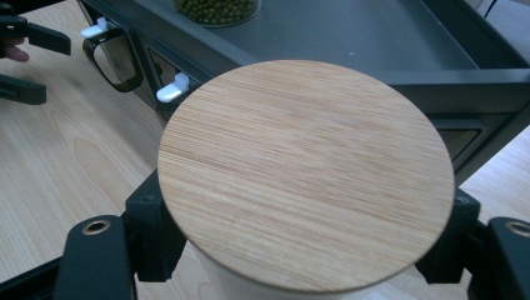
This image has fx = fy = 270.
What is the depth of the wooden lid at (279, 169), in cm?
7.0
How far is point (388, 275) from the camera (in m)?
0.06
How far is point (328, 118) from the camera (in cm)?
8.2
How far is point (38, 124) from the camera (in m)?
0.29
